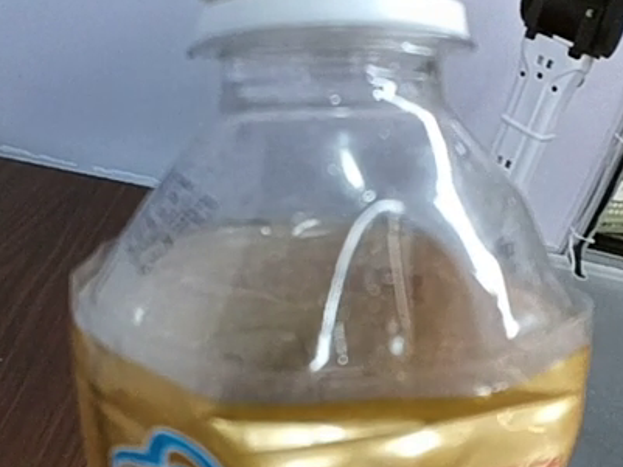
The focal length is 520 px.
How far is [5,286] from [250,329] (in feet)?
1.810

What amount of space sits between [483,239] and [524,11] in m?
0.451

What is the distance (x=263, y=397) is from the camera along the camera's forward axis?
0.161 feet

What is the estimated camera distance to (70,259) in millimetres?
556

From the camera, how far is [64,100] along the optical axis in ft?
2.338

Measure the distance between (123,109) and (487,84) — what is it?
0.518 meters

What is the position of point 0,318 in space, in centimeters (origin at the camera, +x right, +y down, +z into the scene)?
(-31.3, 8.8, 46.0)

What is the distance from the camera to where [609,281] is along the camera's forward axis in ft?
2.470

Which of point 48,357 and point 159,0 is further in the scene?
point 159,0

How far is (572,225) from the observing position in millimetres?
760

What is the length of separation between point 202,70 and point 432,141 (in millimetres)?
672

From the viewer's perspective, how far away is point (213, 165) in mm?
63

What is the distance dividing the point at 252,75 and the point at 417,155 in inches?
0.88

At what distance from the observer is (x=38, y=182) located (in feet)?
2.195

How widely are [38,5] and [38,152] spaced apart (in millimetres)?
240

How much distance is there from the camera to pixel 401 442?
1.94 inches

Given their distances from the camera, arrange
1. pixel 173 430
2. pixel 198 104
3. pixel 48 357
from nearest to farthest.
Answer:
1. pixel 173 430
2. pixel 48 357
3. pixel 198 104

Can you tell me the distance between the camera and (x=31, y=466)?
13.64 inches

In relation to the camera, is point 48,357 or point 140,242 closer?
point 140,242

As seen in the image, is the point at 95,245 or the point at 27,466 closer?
the point at 27,466

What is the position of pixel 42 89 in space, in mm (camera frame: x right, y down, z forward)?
(-409, -219, 704)

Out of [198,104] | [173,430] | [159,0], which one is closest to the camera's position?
[173,430]

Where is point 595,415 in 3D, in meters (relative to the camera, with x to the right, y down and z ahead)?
(0.322, 0.206, 0.509)
